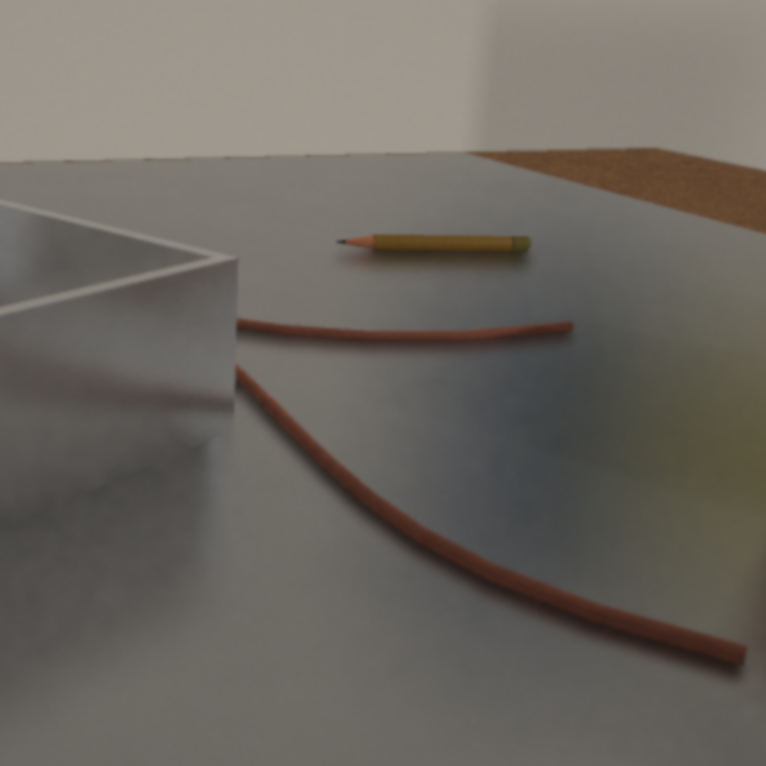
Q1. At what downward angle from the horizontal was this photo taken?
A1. 20°.

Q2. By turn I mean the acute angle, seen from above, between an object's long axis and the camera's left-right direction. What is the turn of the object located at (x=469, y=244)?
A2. 13°.

